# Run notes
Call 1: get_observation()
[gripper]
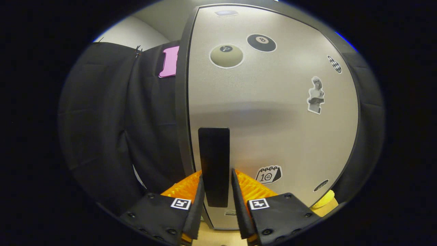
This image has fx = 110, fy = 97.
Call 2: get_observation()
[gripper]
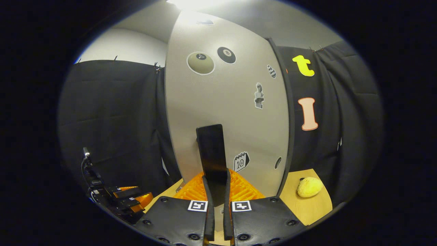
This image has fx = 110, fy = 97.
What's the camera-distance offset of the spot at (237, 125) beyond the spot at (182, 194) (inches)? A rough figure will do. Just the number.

3

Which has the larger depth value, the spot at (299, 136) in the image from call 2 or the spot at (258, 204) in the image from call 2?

spot at (299, 136) in the image from call 2

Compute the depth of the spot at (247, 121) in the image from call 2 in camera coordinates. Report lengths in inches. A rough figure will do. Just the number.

6

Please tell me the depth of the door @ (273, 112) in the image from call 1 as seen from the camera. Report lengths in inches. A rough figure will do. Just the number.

5

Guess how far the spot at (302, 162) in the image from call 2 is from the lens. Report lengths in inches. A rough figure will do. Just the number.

26

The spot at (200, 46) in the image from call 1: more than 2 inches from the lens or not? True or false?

True

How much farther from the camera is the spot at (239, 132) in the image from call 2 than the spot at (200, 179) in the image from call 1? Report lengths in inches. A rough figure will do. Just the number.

1

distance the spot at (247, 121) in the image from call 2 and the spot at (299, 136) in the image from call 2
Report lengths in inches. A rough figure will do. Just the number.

30

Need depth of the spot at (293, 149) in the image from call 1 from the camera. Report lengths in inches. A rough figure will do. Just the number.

5

